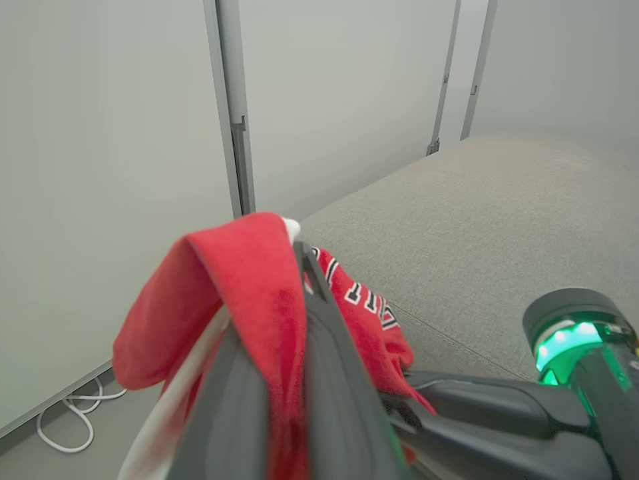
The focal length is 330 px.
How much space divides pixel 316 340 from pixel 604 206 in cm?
76.7

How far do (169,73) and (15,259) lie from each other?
0.41 m

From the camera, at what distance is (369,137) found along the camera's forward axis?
1.15m

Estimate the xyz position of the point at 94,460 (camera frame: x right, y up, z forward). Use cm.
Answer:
(-42.1, -41.5, 57.6)

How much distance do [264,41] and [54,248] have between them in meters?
0.58

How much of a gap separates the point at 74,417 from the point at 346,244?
67.2 centimetres

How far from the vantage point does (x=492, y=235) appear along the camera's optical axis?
53.5 centimetres

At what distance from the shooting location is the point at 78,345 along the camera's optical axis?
1.986 ft

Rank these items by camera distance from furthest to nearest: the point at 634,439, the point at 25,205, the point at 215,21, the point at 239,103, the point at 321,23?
the point at 321,23 > the point at 239,103 > the point at 215,21 > the point at 25,205 > the point at 634,439

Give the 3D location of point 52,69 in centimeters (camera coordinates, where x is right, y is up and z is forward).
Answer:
(-39.0, 24.9, 42.9)

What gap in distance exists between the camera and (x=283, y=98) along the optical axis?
2.584ft

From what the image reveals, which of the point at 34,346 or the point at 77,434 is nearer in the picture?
the point at 34,346

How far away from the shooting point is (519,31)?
113.4cm

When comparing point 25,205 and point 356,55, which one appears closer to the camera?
point 25,205

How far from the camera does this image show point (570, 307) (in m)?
0.15

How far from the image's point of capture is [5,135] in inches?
16.30

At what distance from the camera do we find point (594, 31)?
99.3 cm

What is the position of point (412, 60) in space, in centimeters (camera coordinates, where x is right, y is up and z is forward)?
(33.2, 64.2, 116.5)

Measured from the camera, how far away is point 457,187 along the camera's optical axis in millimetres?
687

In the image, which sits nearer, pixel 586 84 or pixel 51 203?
pixel 51 203

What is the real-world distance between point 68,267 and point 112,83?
0.33 m

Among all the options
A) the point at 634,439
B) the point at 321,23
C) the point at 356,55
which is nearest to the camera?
the point at 634,439

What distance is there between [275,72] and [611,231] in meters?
0.71
